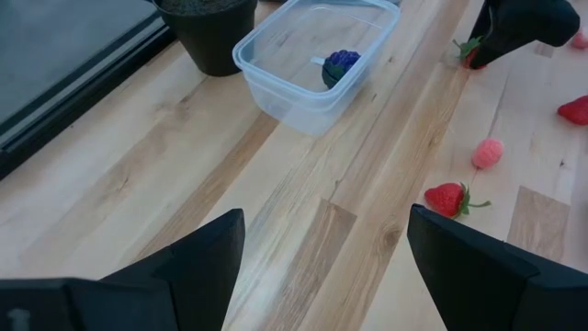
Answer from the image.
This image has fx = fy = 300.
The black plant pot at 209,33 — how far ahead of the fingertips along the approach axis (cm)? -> 26.7 cm
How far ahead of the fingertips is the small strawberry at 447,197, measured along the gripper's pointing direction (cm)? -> 15.4 cm
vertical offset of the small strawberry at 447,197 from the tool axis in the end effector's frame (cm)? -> down 6.4 cm
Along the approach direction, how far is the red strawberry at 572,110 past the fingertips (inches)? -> 9.7 in
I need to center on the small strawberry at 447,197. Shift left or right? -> right
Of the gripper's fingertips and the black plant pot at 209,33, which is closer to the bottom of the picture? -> the gripper's fingertips
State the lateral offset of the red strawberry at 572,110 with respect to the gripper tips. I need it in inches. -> right 12.1 in
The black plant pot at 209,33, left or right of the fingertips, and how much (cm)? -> left 11.0 cm
